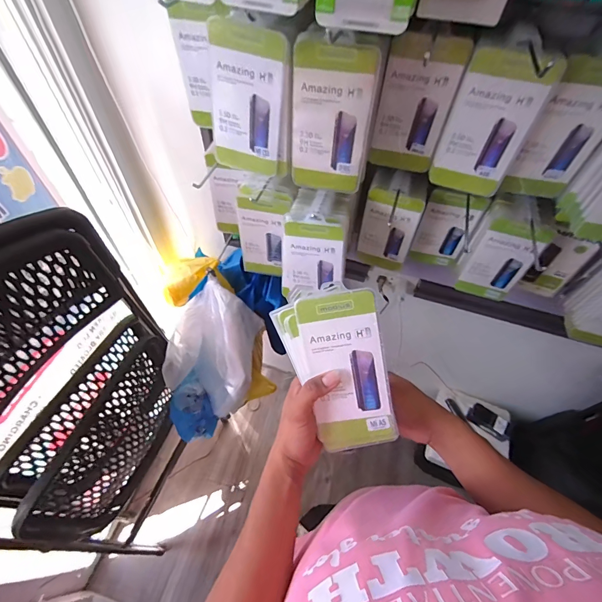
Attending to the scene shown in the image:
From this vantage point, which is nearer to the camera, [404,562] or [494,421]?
[404,562]

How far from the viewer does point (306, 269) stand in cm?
55.1

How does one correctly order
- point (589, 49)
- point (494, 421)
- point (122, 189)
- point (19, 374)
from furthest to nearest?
1. point (494, 421)
2. point (122, 189)
3. point (19, 374)
4. point (589, 49)

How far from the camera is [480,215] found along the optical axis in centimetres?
55.7

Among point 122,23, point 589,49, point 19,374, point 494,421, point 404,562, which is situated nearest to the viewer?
point 404,562

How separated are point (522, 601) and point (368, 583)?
0.281 feet

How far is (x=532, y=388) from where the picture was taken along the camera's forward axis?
118.3cm

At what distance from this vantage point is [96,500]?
822 mm

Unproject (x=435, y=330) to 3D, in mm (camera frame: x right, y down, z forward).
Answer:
(495, 110, 1272)

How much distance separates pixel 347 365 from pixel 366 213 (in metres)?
0.298

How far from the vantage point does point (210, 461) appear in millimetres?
1367

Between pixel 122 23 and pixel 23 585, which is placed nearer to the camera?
pixel 122 23

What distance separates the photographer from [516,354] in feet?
3.704

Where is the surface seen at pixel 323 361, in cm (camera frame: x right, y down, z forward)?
(2.6, 6.9, 39.2)

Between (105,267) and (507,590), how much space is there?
0.724 metres

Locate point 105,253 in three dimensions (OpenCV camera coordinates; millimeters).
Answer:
(-392, -95, 690)

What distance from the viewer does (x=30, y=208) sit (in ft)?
2.066

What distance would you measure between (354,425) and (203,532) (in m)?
1.128

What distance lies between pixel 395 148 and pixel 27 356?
738mm

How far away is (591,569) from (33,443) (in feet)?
2.956

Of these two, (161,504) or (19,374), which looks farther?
(161,504)

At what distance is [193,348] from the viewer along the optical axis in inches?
28.44

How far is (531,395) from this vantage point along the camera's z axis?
1199 millimetres
